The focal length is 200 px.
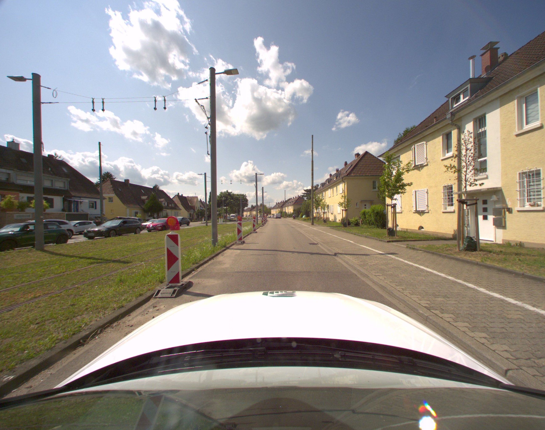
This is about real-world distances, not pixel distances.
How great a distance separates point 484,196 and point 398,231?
503 centimetres

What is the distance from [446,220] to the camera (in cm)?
1125

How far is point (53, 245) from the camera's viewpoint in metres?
11.1

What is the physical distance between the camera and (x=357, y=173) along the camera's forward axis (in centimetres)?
2687

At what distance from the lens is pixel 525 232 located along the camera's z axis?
7.64m

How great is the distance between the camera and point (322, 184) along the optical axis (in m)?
46.9

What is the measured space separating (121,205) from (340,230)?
43374 millimetres

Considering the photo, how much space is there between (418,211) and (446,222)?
2.27 metres

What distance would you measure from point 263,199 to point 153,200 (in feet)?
92.1

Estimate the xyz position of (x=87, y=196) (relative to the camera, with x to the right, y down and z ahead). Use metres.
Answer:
(-30.00, -2.74, 32.41)

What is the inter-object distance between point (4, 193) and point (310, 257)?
117 ft

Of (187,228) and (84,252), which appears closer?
(84,252)

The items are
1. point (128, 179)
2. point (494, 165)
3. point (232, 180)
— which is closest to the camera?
point (494, 165)

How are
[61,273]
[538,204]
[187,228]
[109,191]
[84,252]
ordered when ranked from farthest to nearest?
[109,191], [187,228], [84,252], [538,204], [61,273]

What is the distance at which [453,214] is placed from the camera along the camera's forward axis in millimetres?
10694

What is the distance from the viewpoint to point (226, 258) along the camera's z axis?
7117mm

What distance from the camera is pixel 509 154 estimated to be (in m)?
8.12

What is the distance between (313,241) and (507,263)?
23.5ft

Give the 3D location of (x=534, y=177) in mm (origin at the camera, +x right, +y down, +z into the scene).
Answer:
(9481, -1328, 7499)

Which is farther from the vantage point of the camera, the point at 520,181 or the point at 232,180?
the point at 232,180

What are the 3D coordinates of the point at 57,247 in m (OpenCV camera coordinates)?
(-11.30, 1.73, 10.52)

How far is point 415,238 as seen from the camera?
10.2m

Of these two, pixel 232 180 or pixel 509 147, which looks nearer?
pixel 509 147
